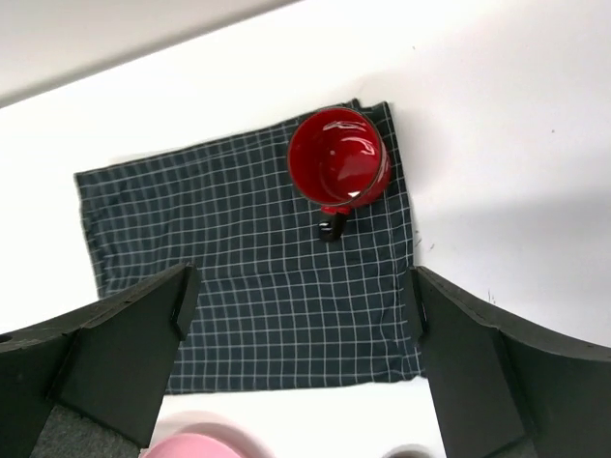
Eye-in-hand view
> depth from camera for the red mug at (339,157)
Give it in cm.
40.4 cm.
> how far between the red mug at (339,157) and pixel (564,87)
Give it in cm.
22.1 cm.
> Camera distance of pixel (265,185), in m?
0.438 m.
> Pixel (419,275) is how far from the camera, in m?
0.140 m.
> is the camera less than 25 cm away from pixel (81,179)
No.
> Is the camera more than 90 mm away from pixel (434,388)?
Yes.
